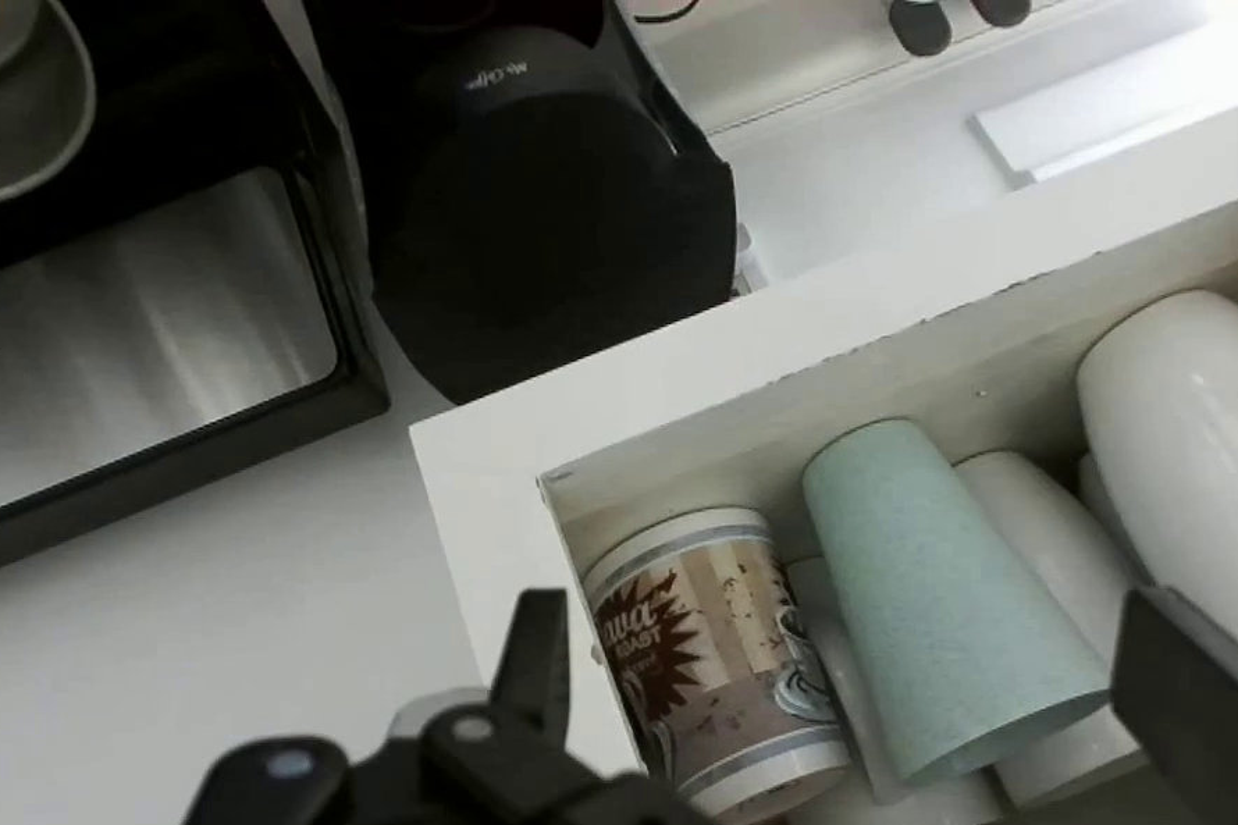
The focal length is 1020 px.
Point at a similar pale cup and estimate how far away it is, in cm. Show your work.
Location: (938, 598)
Opposite edges: (843, 623), (1024, 561)
Span in the image = √((1024 - 843)² + (623 - 561)²) = 191 px
True span ≈ 7.0 cm
Depth = focal length × true span / span in the image = 1020 × 7.0 / 191 = 37.4 cm
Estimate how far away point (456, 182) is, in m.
0.500
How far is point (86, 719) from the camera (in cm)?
67.3
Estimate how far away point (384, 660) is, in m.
0.665
